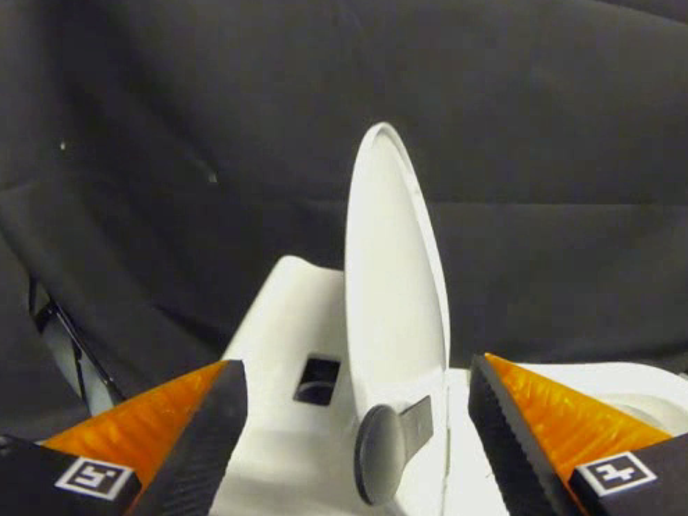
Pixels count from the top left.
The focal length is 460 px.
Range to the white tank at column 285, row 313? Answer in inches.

19.0

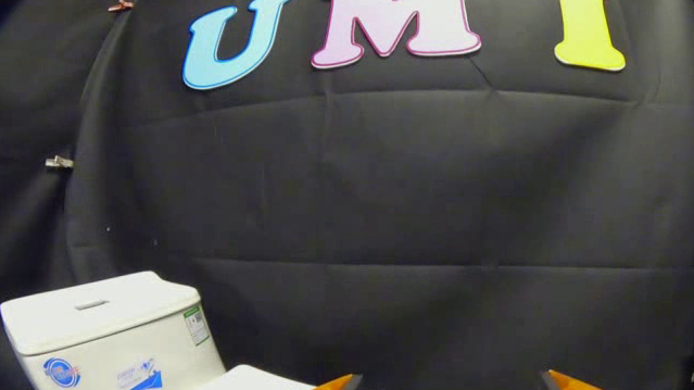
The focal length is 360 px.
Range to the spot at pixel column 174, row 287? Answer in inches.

22.6

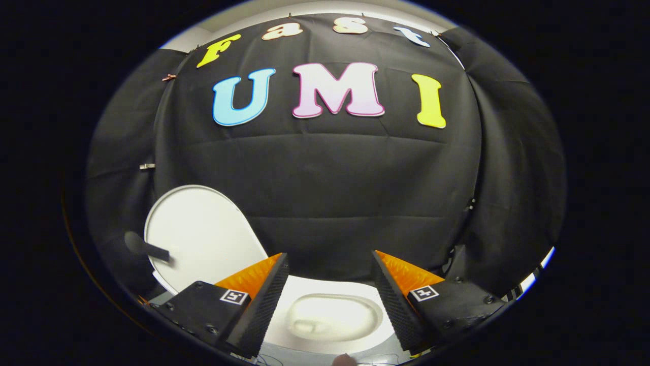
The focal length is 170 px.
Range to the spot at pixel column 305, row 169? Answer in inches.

25.5

